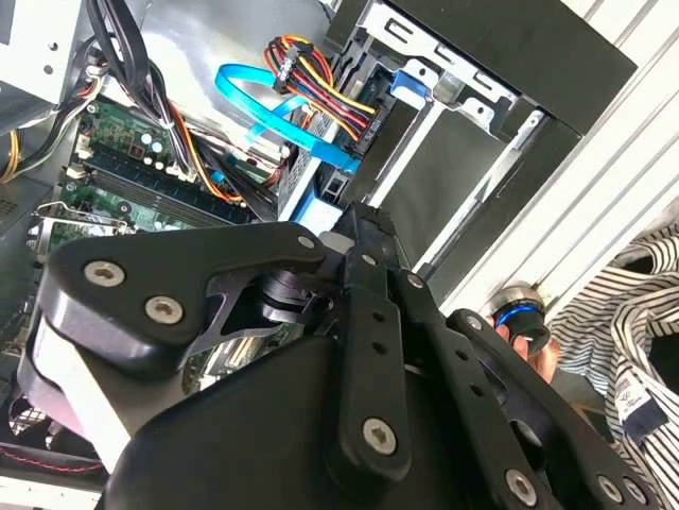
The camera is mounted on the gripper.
Operator: Give me the depth of the surface at (571, 99). Give it in millimetres. Tell me briefly.
Robot: The surface at (571, 99) sits about 190 mm away.
Operator: The surface at (428, 427) is less than 59 mm from camera, true? Write 1 for yes and 0 for no.
Robot: 0
Operator: What's the range from the camera to the surface at (651, 223), in millimetres? Tell me briefly.
Robot: It's about 679 mm away.
Operator: depth from camera for the surface at (149, 99)
Give it in millimetres. Tell me briefly.
Robot: That's 265 mm.
Operator: Going by depth from the camera, is the surface at (370, 193) the nearer one relative to the surface at (546, 468)? Write 1 for yes and 0 for no.
Robot: 0
